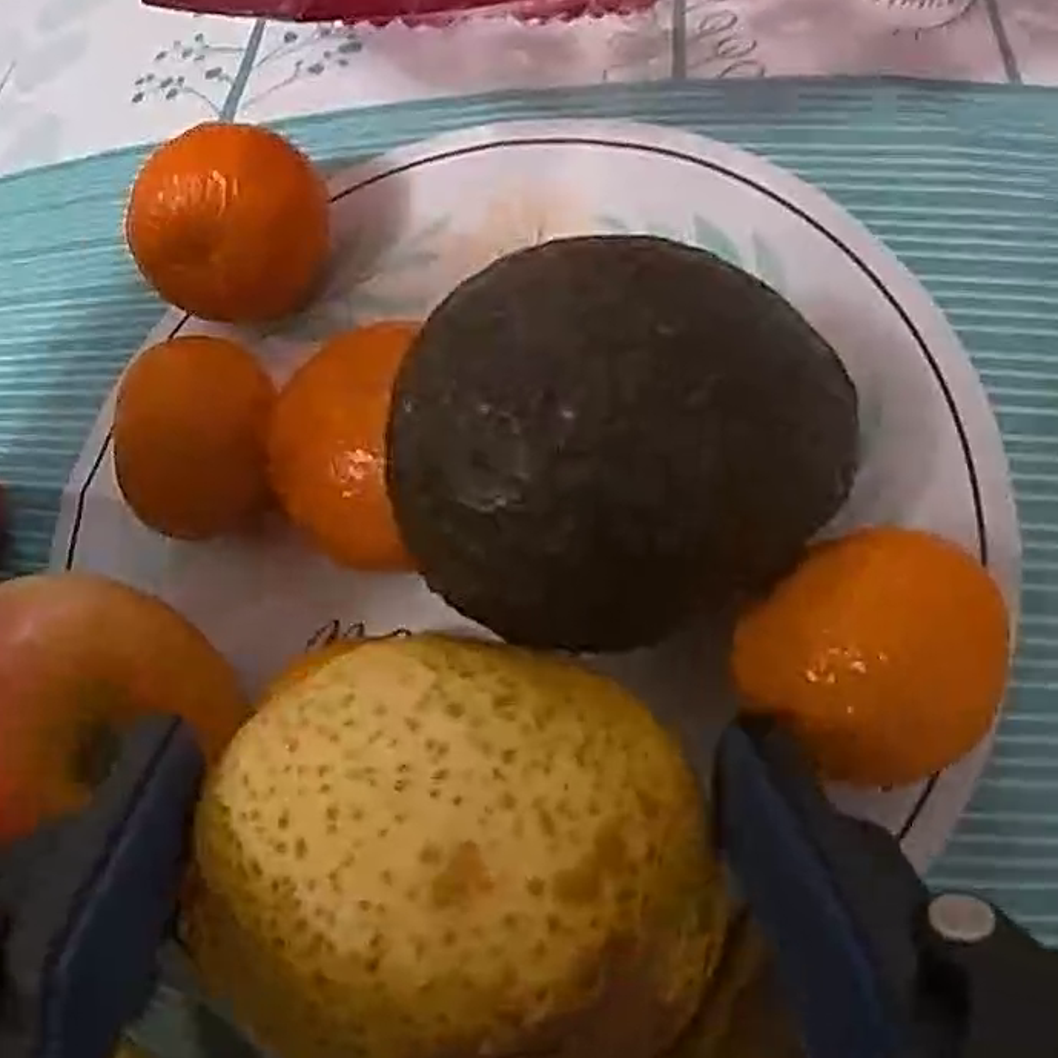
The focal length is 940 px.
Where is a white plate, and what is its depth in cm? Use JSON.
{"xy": [424, 212], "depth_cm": 21.0}
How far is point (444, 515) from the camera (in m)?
0.116
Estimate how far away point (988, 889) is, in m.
0.123
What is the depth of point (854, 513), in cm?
15.3
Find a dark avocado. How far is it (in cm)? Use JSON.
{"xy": [621, 433], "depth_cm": 10.6}
